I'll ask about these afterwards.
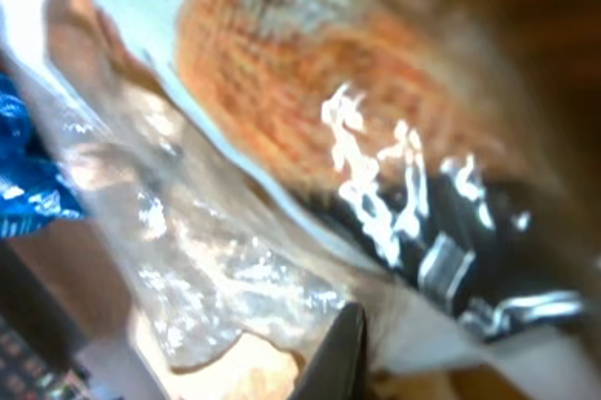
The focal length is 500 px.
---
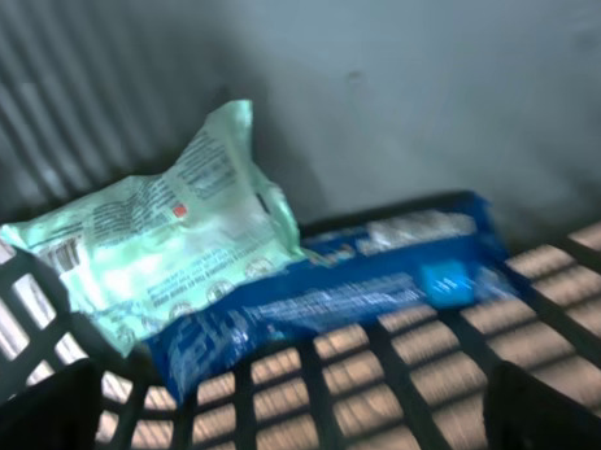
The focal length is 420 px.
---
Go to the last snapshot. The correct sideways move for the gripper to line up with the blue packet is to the right.
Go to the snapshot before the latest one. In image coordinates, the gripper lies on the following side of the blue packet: right.
